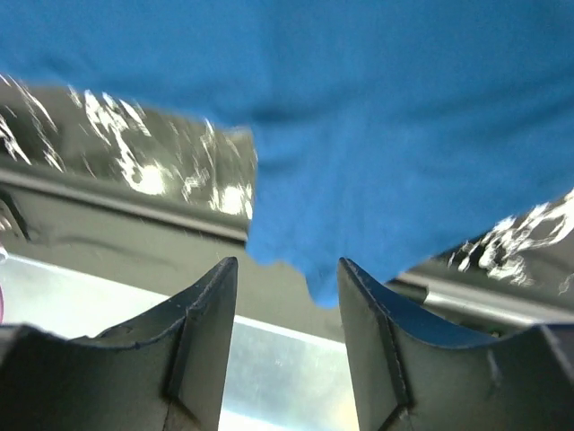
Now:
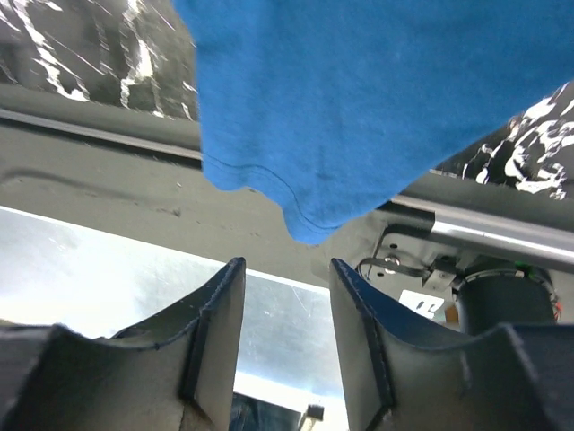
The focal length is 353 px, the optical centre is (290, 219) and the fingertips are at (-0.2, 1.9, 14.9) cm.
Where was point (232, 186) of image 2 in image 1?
[268, 261]
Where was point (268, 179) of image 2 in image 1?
[297, 255]
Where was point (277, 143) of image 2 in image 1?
[309, 232]
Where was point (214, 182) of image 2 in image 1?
[255, 258]
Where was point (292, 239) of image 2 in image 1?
[311, 303]
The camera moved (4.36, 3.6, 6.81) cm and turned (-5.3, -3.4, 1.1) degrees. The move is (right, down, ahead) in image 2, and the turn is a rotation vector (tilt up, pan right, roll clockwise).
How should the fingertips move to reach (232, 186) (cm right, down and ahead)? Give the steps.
Match in image 1: (268, 261)
Lens distortion: small
Corrected for the turn = (268, 261) rotated by (5.3, 3.4, -1.1) degrees = (290, 228)
Parallax in x = 290 - 232 = 58 px
Pixels from centre = 290 - 290 = 0 px
Depth = (focal length * move right - pixels from centre * move ahead) / parallax = (353 * 4.36 - 0 * 6.81) / 58 = (1539.08 - 0) / 58 = 1539.08 / 58 = 26.5 cm
Right of the camera = (x - centre x) * depth / focal length = (232 - 290) * 26.5 / 353 = -4.4 cm
Down from the camera = (y - centre y) * depth / focal length = (186 - 219) * 26.5 / 353 = -2.5 cm
Offset = (right, down, depth) - fingertips = (-4.4, -2.5, 26.5) - (-0.2, 1.9, 14.9) = (-4.2, -4.4, 11.6) cm
Between the fingers? no
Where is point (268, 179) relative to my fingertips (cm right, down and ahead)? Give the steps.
Match in image 1: (297, 255)
Lens distortion: small
Corrected for the turn = (297, 255) rotated by (5.3, 3.4, -1.1) degrees = (318, 222)
Parallax in x = 318 - 268 = 50 px
Pixels from centre = 318 - 290 = 28 px
Depth = (focal length * move right - pixels from centre * move ahead) / parallax = (353 * 4.36 - 28 * 6.81) / 50 = (1539.08 - 190.68) / 50 = 1348.4 / 50 = 27.0 cm
Right of the camera = (x - centre x) * depth / focal length = (268 - 290) * 27.0 / 353 = -1.7 cm
Down from the camera = (y - centre y) * depth / focal length = (179 - 219) * 27.0 / 353 = -3.1 cm
Offset = (right, down, depth) - fingertips = (-1.7, -3.1, 27.0) - (-0.2, 1.9, 14.9) = (-1.5, -5.0, 12.1) cm
Between the fingers? no
